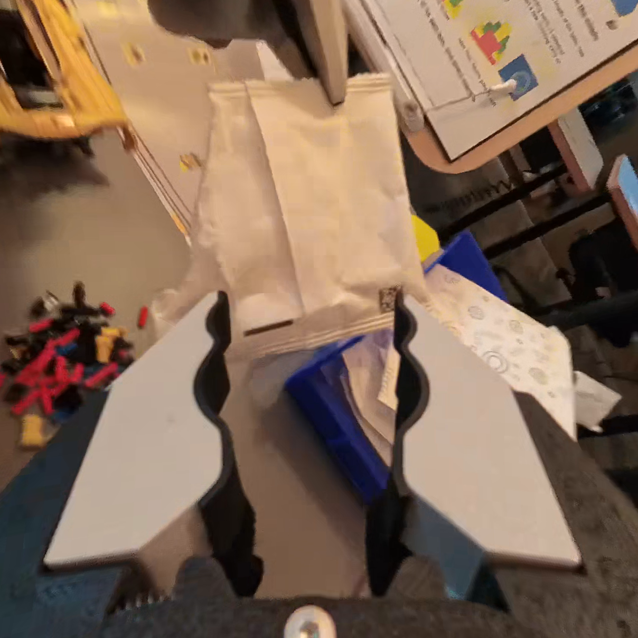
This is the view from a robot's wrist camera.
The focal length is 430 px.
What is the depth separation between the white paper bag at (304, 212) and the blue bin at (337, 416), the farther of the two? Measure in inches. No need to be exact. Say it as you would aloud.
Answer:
Seven inches.
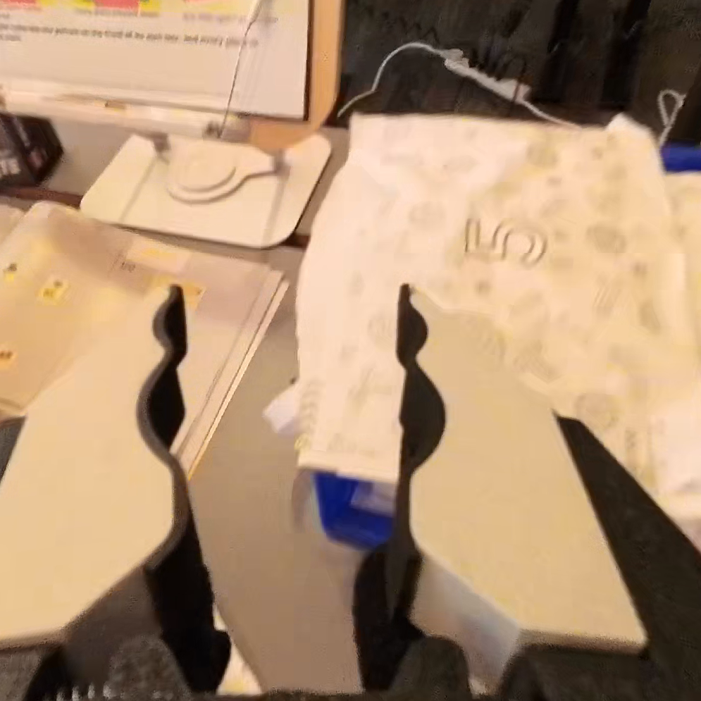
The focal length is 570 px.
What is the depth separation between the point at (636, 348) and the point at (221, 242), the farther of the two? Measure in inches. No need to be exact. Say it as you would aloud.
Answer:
Nine inches.
